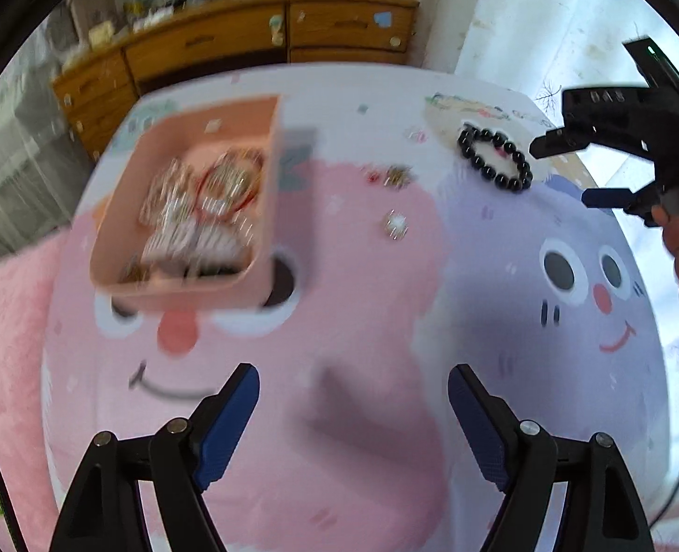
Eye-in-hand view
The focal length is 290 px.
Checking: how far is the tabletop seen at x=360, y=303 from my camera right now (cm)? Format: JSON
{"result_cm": 18.3}
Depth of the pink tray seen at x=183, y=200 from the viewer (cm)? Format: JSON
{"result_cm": 19.7}
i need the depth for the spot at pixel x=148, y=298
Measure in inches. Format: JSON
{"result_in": 5.7}
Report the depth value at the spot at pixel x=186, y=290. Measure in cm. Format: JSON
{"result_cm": 13.9}
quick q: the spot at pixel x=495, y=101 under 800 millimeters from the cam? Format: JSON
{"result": true}
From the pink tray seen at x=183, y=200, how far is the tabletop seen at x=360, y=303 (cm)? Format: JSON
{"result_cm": 15.7}
